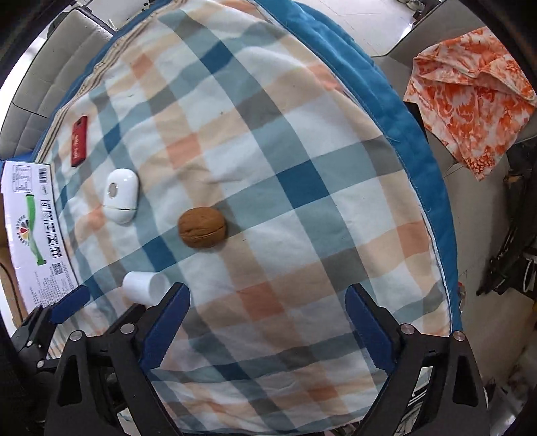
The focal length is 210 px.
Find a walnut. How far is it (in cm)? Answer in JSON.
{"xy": [202, 226], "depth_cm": 16.1}
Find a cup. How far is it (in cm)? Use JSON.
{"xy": [142, 287], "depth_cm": 16.2}
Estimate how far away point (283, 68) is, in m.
0.14
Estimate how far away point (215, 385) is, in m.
0.20
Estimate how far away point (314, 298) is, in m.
0.17
